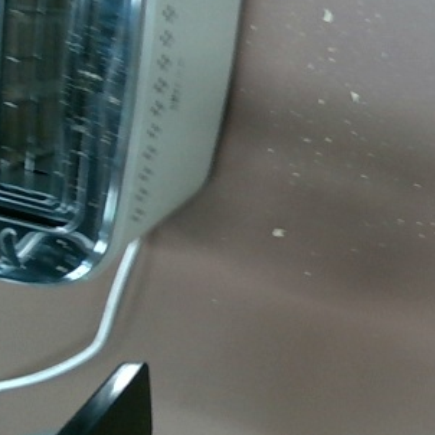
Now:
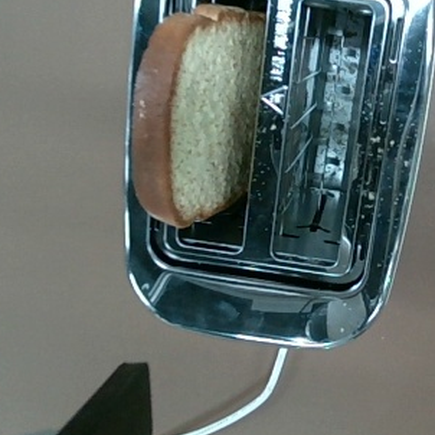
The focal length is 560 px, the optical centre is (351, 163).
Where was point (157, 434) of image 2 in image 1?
out of view
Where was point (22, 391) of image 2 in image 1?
out of view
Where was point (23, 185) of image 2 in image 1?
out of view
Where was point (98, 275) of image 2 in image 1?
out of view
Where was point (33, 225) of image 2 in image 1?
out of view
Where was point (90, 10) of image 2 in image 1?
out of view
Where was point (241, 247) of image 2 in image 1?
out of view
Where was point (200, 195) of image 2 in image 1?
out of view
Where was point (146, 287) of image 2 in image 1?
out of view
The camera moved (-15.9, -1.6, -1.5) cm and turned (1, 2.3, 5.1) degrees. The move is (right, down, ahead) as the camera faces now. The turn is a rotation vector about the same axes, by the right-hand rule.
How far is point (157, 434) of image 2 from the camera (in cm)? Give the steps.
In image 1: out of view, so can't triangulate
Estimated depth ≈ 54.1 cm
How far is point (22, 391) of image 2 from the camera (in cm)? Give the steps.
In image 1: out of view, so can't triangulate
Estimated depth ≈ 53.5 cm
